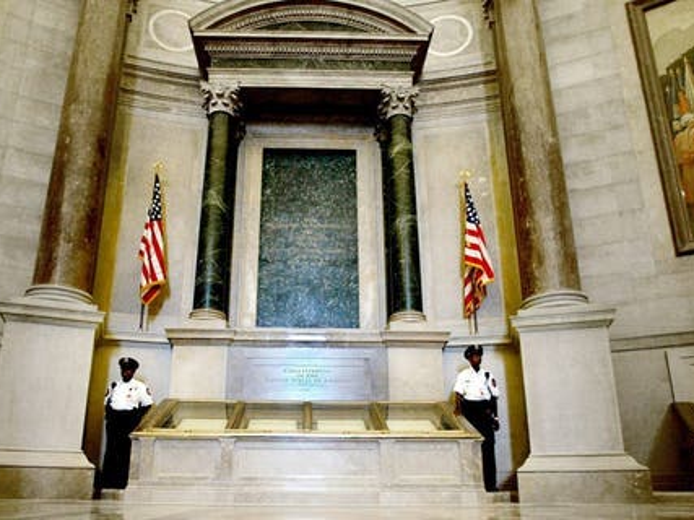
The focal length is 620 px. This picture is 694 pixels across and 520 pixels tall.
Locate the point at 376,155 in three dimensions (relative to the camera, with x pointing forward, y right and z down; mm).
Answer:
(10560, 487, -1772)

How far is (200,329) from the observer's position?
849 cm

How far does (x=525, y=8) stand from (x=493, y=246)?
11.7 ft

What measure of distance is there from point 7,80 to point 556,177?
805 centimetres

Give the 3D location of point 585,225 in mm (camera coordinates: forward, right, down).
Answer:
(9186, 3436, -504)

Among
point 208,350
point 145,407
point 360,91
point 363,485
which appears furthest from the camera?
point 360,91

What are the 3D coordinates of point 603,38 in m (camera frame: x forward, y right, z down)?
(9.89, 3.97, -3.44)

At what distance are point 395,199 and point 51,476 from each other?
5998 mm

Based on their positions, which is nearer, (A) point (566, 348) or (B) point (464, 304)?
(A) point (566, 348)

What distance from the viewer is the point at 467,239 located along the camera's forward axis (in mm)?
9121

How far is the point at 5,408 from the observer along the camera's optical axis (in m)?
6.29

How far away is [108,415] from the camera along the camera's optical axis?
22.5 ft

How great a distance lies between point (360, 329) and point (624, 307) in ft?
12.0

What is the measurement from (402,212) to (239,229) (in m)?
2.61

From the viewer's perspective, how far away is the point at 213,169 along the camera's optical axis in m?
9.46

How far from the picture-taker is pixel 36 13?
9.63 m

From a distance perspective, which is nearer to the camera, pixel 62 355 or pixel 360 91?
pixel 62 355

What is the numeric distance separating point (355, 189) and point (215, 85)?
2.81 metres

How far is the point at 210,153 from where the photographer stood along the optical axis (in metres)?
9.57

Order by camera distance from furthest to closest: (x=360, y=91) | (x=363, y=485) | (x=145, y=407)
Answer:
(x=360, y=91)
(x=145, y=407)
(x=363, y=485)

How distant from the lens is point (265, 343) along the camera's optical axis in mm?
8714

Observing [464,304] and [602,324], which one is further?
[464,304]

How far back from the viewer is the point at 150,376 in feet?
28.2
